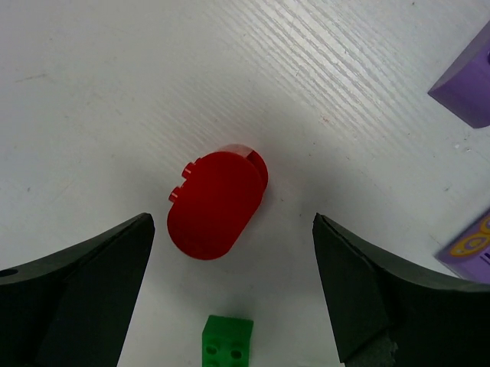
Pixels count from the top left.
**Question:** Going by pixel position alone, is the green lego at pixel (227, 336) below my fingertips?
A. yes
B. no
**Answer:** A

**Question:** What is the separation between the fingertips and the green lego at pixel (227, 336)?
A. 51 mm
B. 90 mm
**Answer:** B

